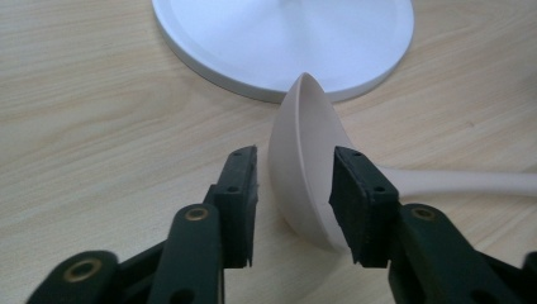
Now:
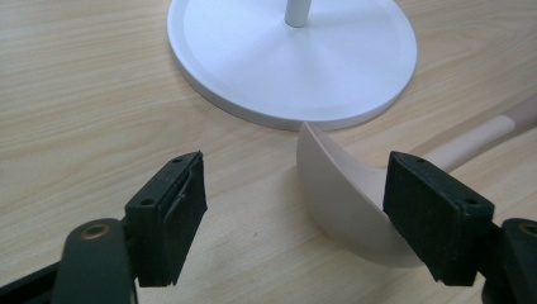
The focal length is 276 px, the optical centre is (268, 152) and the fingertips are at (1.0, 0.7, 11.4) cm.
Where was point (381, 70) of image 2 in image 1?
[375, 43]
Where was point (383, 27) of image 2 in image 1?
out of view
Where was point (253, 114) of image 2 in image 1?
[241, 86]
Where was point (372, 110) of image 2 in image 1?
[364, 85]
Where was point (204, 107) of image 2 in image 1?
[189, 77]
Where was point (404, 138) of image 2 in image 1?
[394, 114]
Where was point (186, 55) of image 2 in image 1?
[171, 22]
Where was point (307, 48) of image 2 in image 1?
[299, 20]
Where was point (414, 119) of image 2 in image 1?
[406, 94]
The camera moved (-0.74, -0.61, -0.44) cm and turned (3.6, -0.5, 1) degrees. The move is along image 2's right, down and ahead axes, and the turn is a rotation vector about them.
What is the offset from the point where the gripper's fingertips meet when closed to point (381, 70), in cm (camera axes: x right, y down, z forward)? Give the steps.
Same point in image 1: (375, 43)
Lens distortion: small
Corrected for the turn = (375, 43) rotated by (-3.6, 0.5, -1) degrees = (374, 60)
Shift in y = 60 - 70 = -10 px
Pixels from centre = 60 - 152 = -92 px
Depth = (focal length × move down - pixels from centre × move ahead) / shift = (276 × (-0.61) - (-92) × (-0.44)) / (-10) = (-168.36 - 40.48) / (-10) = -208.84 / (-10) = 20.9 cm
Right of the camera = (x - centre x) × depth / focal length = (381 - 268) × 20.9 / 276 = 8.6 cm
Down from the camera = (y - centre y) × depth / focal length = (70 - 152) × 20.9 / 276 = -6.2 cm
Offset = (right, down, depth) - fingertips = (8.6, -6.2, 20.9) - (1.0, 0.7, 11.4) = (7.6, -6.9, 9.5) cm
Is that point where the fingertips would close? no
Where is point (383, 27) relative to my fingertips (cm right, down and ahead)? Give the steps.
Same point in image 1: out of view, so can't triangulate
Estimated depth ≈ 24.0 cm
Right of the camera = (x - centre x) × depth / focal length = (383 - 268) × 24.0 / 276 = 10.0 cm
Down from the camera = (y - centre y) × depth / focal length = (27 - 152) × 24.0 / 276 = -10.9 cm
Offset = (right, down, depth) - fingertips = (10.0, -10.9, 24.0) - (1.0, 0.7, 11.4) = (9.0, -11.6, 12.6) cm
Is that point where the fingertips would close? no
